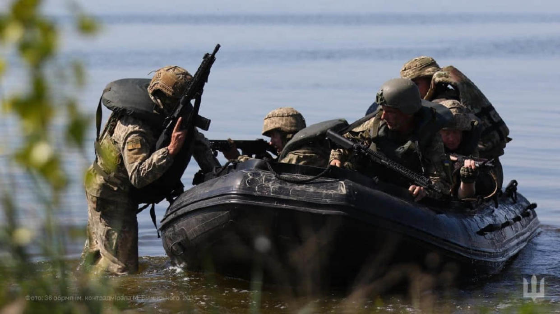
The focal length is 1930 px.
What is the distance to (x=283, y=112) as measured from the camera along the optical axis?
15.1 meters

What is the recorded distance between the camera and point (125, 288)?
1476 cm

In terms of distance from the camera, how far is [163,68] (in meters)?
14.4

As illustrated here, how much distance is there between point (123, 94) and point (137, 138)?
0.58 metres

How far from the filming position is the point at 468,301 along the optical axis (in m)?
14.7

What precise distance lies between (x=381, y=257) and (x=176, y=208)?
1770 millimetres

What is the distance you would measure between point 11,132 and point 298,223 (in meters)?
7.28

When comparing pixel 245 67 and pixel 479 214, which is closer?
pixel 479 214

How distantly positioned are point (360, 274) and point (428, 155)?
146cm

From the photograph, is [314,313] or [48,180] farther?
[314,313]

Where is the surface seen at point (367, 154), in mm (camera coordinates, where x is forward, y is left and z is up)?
(14070, -641, 18)

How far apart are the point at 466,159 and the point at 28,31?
12367 millimetres

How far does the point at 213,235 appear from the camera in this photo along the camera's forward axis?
1349 cm

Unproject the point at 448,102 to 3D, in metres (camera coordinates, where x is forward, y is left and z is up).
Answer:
(17.03, -1.49, 0.48)

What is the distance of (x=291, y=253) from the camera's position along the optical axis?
13.1 meters

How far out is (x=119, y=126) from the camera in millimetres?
14133

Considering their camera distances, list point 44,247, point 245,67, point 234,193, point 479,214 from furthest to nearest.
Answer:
point 245,67 > point 479,214 > point 234,193 > point 44,247

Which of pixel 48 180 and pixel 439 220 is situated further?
pixel 439 220

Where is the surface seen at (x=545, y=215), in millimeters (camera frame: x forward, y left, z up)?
(23766, -3268, -724)

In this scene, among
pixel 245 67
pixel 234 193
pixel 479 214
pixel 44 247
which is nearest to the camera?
pixel 44 247

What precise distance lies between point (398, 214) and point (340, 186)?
0.65 meters

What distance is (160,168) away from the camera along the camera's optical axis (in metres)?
13.5

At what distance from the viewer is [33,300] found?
6293 mm
